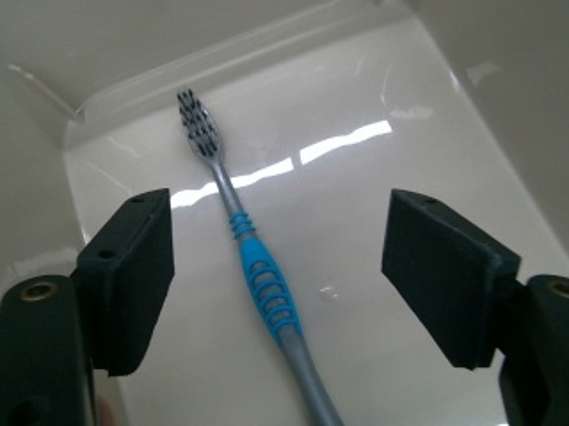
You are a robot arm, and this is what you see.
(1) So how far away from us is the toothbrush at (255, 267) in this picture?
[A] 1.8 cm
[B] 7.1 cm
[C] 3.6 cm
[D] 14.0 cm
Solution: D
(2) The point at (182, 158) is further than the point at (520, 91) by how much?
[A] 2.3 cm
[B] 1.2 cm
Solution: A
(3) So how far is the toothbrush at (255, 267) from the point at (340, 226)?
[A] 3.8 cm
[B] 6.6 cm
Solution: A
(4) Estimate how far from the lens the point at (340, 226) is.
[A] 10.1 cm
[B] 15.4 cm
Solution: B
(5) What's the camera depth reading for the point at (64, 235)?
[A] 8.4 cm
[B] 14.9 cm
Solution: B
(6) I'd like the distance from the camera to the point at (342, 116).
[A] 7.7 cm
[B] 16.6 cm
Solution: B
(7) What's the as-the-crow-flies distance from the point at (64, 235) to the point at (342, 116)?
[A] 8.0 cm
[B] 12.5 cm
[C] 19.7 cm
Solution: B
